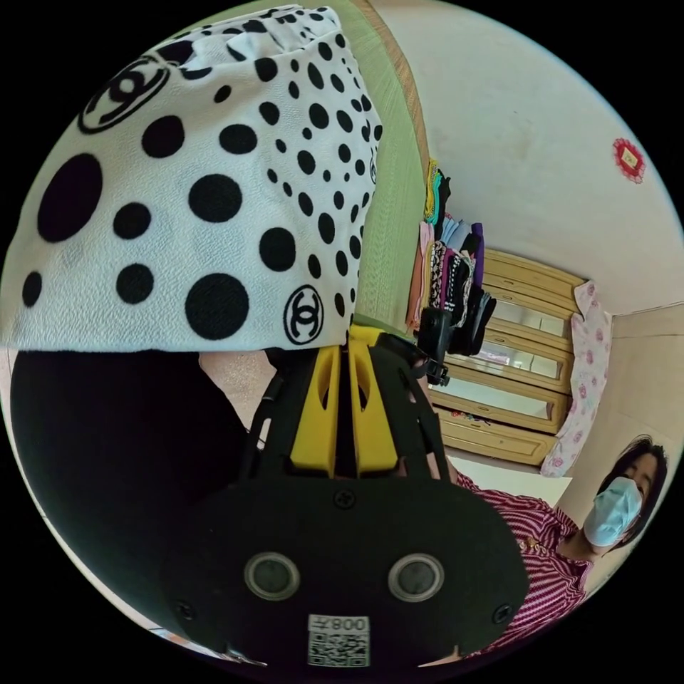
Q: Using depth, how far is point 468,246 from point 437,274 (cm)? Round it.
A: ~90cm
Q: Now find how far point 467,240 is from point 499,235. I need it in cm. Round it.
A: ~56cm
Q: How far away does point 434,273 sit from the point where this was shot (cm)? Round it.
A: ~87cm
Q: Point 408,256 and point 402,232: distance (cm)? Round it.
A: ~19cm
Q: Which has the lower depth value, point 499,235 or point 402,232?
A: point 402,232
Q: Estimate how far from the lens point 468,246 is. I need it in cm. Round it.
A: ~135cm
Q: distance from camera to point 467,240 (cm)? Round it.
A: ~133cm
